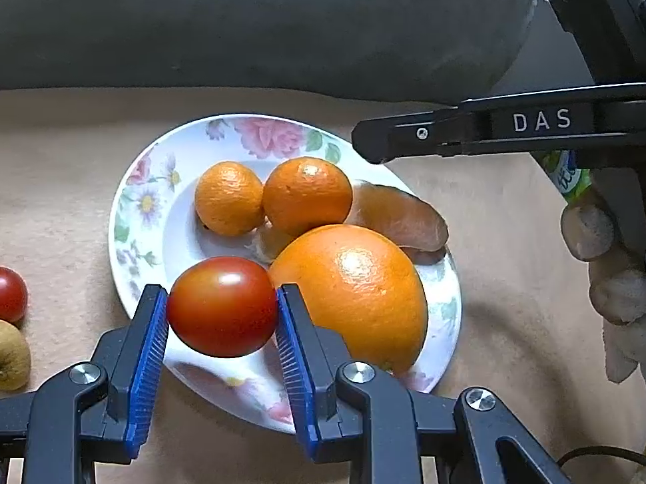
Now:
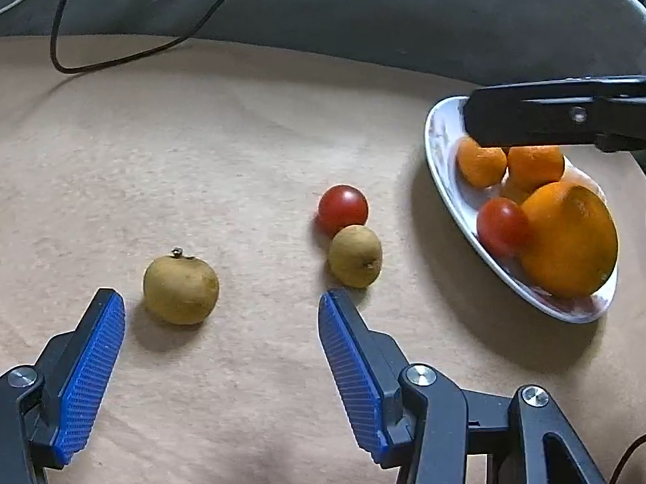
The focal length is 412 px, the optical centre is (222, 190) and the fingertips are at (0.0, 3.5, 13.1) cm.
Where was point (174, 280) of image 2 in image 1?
out of view
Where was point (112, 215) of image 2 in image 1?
out of view
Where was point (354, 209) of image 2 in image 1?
[4, 296]
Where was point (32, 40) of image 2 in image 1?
out of view
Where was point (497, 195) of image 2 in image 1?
[259, 242]
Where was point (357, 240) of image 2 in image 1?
out of view
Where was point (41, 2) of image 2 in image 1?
out of view
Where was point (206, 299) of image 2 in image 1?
out of view
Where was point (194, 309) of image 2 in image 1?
out of view
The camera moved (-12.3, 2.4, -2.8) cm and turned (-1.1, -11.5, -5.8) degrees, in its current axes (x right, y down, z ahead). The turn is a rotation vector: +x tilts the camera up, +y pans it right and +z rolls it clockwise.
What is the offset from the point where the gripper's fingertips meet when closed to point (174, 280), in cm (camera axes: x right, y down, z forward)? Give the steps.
Match in image 1: out of view, so can't triangulate
Depth ≈ 14.1 cm
Right of the camera = (x - centre x) * depth / focal length = (174 - 222) * 14.1 / 412 = -1.6 cm
Down from the camera = (y - centre y) * depth / focal length = (280 - 190) * 14.1 / 412 = 3.1 cm
From the fingertips = (right, down, depth) - fingertips = (-1.6, 3.1, 14.1) - (0.0, 3.5, 13.1) = (-1.6, -0.4, 1.0) cm
Is that point where the fingertips would close? maybe
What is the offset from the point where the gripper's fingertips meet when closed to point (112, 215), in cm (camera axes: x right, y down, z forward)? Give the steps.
Match in image 1: out of view, so can't triangulate
Depth ≈ 18.0 cm
Right of the camera = (x - centre x) * depth / focal length = (112 - 222) * 18.0 / 412 = -4.8 cm
Down from the camera = (y - centre y) * depth / focal length = (215 - 190) * 18.0 / 412 = 1.1 cm
From the fingertips = (right, down, depth) - fingertips = (-4.8, 1.1, 18.0) - (0.0, 3.5, 13.1) = (-4.8, -2.4, 4.9) cm
Is that point where the fingertips would close? no
